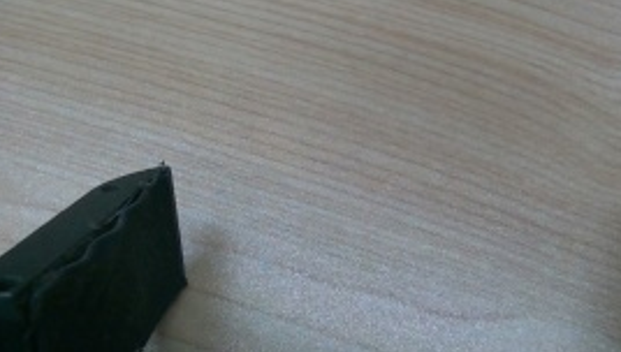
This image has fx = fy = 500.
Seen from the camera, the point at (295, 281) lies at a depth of 98 millimeters.
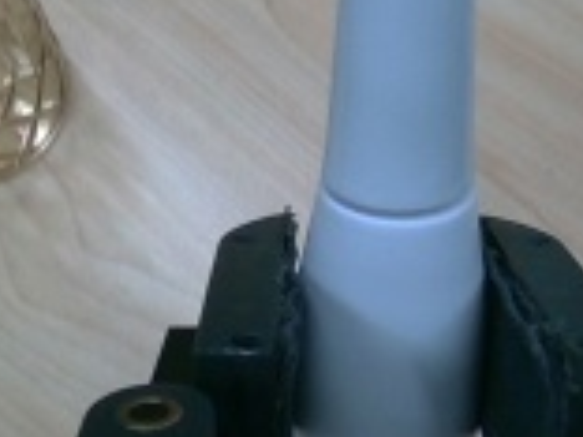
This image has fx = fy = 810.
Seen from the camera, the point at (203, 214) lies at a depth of 264 millimeters.
